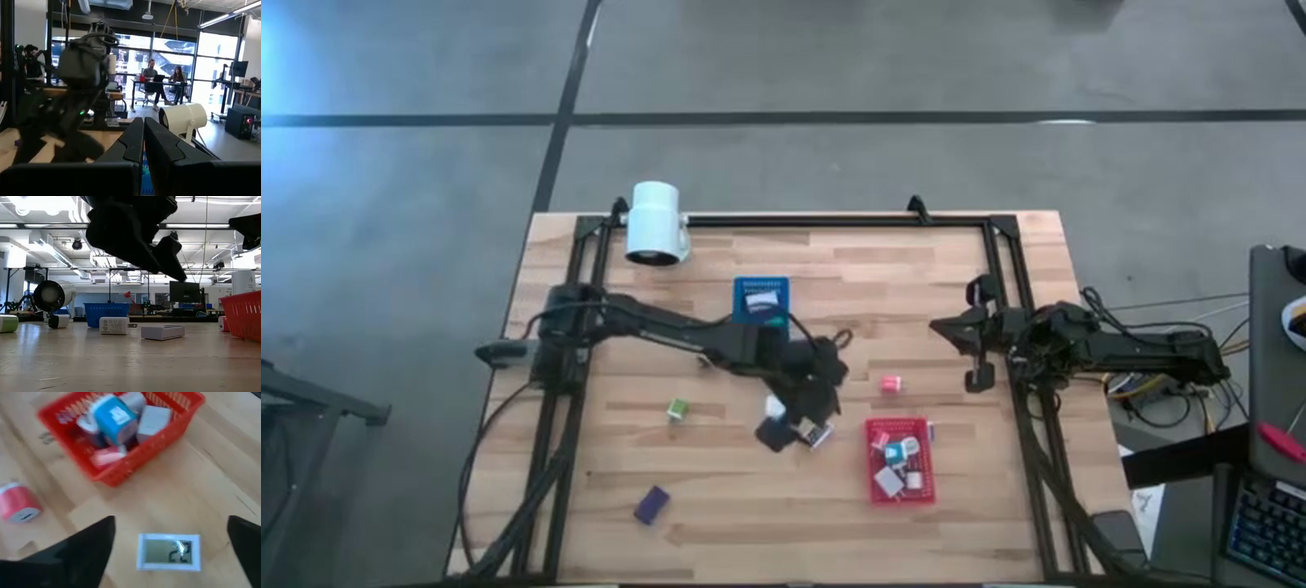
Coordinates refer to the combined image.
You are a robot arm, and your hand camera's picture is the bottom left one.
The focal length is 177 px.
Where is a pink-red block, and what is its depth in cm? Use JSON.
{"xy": [17, 501], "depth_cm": 18.2}
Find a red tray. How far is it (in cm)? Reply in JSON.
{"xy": [144, 446], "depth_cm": 17.4}
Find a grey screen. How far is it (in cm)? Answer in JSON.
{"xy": [169, 553], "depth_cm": 17.5}
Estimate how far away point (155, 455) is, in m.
0.223
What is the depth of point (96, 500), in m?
0.208
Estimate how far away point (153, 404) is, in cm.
25.4
